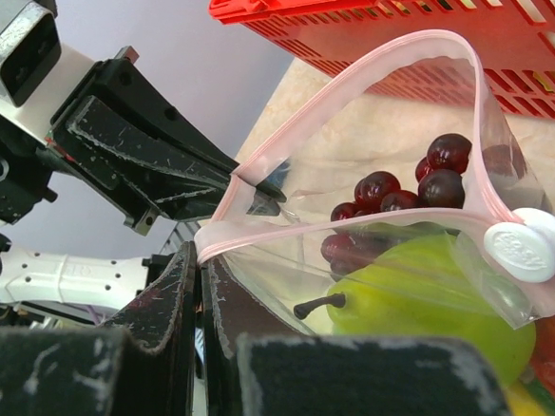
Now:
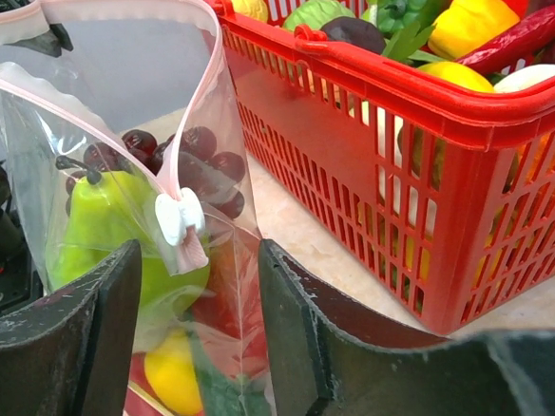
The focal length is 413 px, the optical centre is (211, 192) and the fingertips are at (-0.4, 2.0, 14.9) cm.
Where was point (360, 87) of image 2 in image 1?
out of view
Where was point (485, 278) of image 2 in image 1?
out of view
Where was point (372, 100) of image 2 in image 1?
out of view
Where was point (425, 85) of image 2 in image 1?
out of view
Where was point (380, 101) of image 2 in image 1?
out of view
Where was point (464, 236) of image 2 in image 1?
out of view
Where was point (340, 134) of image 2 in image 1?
[468, 30]
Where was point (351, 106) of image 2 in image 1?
[467, 2]
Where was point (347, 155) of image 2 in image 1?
[491, 42]
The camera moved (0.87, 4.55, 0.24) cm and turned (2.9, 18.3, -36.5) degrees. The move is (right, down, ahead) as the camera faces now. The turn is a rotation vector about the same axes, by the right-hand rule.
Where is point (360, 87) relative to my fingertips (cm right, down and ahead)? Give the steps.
Same point in image 1: out of view, so can't triangulate
Depth ≈ 24.0 cm
Right of the camera ≈ 8.8 cm
Down from the camera ≈ -6.2 cm
Offset = (right, down, depth) - fingertips = (8.8, -6.2, 24.0) - (-0.4, 2.0, 14.9) = (9.2, -8.2, 9.1) cm
Between the fingers? no
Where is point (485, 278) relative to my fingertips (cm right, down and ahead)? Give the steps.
Same point in image 1: out of view, so can't triangulate
Depth ≈ 28.8 cm
Right of the camera ≈ 19.4 cm
Down from the camera ≈ 6.1 cm
Offset = (right, down, depth) - fingertips = (19.4, 6.1, 28.8) - (-0.4, 2.0, 14.9) = (19.8, 4.1, 13.9) cm
Between the fingers? no
